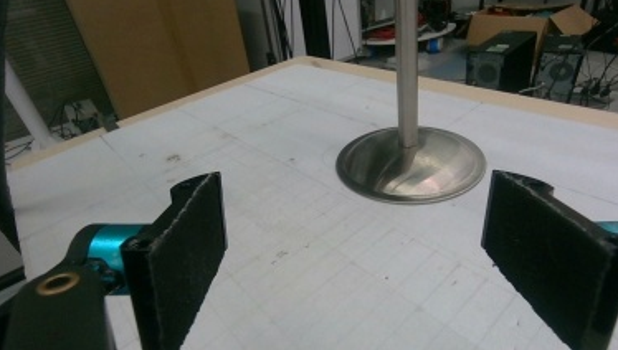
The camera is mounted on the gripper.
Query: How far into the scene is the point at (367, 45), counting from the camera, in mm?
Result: 3210 mm.
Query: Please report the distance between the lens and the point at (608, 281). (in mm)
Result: 60 mm.
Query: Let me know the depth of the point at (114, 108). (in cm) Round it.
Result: 200 cm.
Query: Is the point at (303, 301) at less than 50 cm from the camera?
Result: Yes.
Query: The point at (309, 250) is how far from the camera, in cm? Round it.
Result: 28 cm.
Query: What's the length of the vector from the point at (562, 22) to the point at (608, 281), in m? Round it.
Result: 2.89 m.
